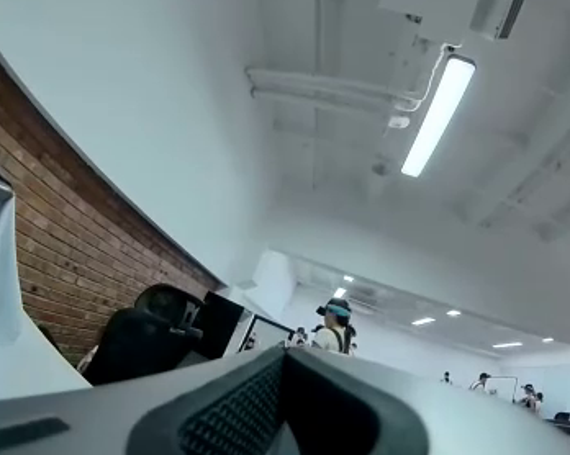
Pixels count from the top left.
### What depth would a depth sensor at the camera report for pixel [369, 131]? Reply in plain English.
Pixel [369, 131] sits about 2.27 m away.

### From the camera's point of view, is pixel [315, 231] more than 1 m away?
yes

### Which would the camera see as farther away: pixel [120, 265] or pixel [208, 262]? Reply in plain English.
My answer is pixel [208, 262].

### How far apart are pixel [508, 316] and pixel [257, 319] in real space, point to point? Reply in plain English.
~3.07 m

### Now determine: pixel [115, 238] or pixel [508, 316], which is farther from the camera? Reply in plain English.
Looks like pixel [508, 316].

